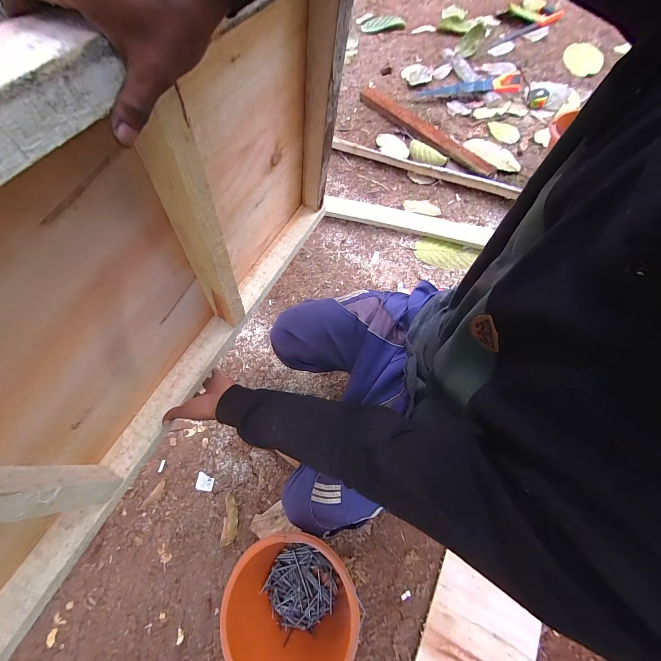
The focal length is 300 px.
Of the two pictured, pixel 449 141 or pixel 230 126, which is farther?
pixel 449 141

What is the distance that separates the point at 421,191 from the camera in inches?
44.49

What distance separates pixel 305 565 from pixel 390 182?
49.85 inches

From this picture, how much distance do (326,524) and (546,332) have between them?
1.964 feet

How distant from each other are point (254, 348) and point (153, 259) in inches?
21.17

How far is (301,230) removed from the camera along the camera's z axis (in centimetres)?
75.4

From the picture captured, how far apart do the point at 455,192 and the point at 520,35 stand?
117.6 centimetres

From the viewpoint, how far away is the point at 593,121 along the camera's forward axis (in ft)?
0.719

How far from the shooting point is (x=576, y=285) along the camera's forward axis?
0.655 feet

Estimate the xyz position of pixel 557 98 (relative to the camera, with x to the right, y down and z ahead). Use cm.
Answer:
(99.0, -101.1, 128.6)

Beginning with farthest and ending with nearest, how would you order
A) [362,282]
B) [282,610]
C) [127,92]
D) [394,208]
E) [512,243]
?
[394,208] > [362,282] > [282,610] > [512,243] > [127,92]

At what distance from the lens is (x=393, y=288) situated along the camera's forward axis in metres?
0.973

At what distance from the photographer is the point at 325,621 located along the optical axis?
635 mm

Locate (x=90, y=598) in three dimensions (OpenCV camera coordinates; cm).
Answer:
(-57.4, 64.1, 70.5)

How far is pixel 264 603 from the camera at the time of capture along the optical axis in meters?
0.648

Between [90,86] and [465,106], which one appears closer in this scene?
[90,86]

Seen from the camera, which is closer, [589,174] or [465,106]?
[589,174]

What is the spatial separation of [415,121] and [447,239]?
0.636 metres

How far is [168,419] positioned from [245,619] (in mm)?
442

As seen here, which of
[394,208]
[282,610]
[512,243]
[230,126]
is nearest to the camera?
[512,243]

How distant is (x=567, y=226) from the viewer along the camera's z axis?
7.68 inches

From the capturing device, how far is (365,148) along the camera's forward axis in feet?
4.077

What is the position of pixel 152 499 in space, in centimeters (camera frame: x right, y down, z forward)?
(-47.0, 44.6, 77.7)
